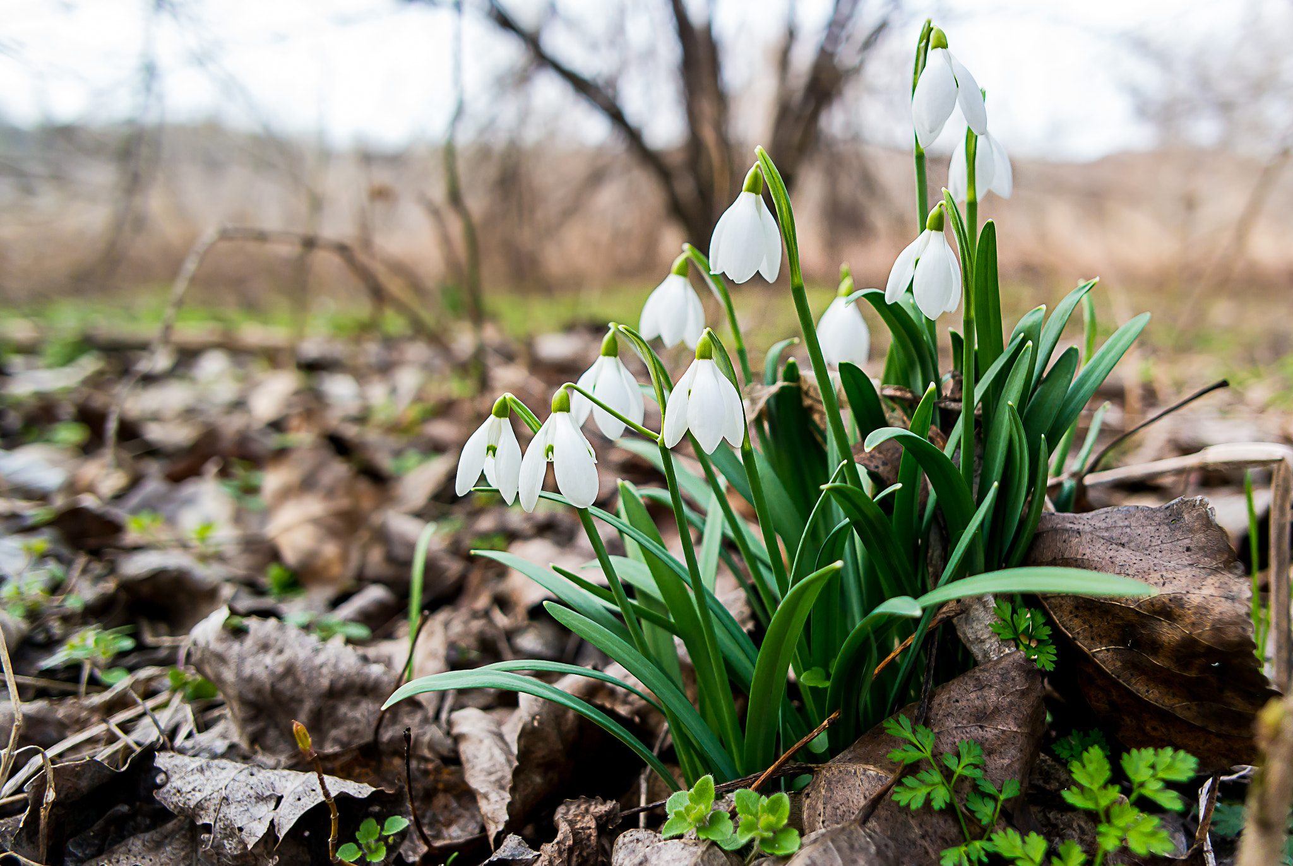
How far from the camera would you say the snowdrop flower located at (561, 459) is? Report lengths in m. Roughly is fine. 0.16
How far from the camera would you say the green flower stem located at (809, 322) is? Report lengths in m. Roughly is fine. 0.17
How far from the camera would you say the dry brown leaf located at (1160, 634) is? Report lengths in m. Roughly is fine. 0.18
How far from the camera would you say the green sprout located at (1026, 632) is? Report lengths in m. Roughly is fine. 0.18
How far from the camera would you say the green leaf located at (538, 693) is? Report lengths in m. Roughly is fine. 0.19
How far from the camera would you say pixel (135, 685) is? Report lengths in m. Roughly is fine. 0.28
